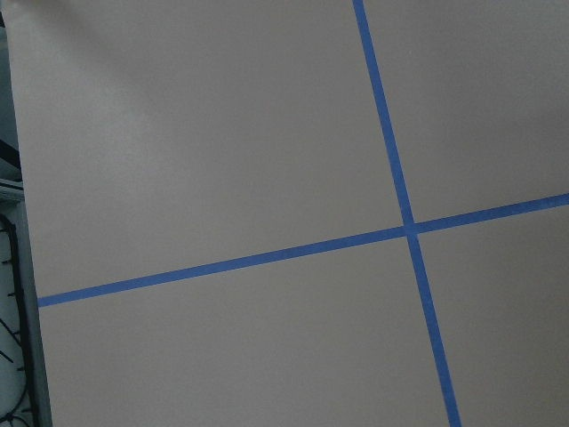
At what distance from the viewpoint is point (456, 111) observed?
1.299 ft

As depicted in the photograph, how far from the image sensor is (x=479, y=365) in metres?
0.372

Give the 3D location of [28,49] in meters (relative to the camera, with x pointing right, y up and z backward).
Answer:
(-0.301, 0.195, -0.482)

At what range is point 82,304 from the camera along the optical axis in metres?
0.440

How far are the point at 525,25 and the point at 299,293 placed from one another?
33.7 cm

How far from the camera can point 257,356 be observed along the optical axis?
40.5 centimetres

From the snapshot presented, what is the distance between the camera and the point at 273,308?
40.7 centimetres

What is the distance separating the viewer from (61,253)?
449 millimetres

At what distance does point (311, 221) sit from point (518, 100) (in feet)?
0.741

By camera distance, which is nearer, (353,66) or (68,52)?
(353,66)

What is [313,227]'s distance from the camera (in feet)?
1.338

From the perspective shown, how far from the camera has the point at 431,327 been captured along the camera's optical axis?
38.1 centimetres

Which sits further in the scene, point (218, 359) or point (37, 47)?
point (37, 47)

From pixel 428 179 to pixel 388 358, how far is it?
173 millimetres

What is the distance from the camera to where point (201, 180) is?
0.432 m

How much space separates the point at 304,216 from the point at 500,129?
0.202m

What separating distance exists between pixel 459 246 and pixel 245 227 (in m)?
0.205

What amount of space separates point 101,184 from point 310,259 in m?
0.242

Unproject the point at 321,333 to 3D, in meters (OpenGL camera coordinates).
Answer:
(0.035, -0.113, -0.397)

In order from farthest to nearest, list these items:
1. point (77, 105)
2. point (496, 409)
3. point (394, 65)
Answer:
point (77, 105) → point (394, 65) → point (496, 409)

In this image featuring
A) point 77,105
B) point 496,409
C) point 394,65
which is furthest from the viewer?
point 77,105

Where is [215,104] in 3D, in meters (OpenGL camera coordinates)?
(-0.073, 0.117, -0.438)
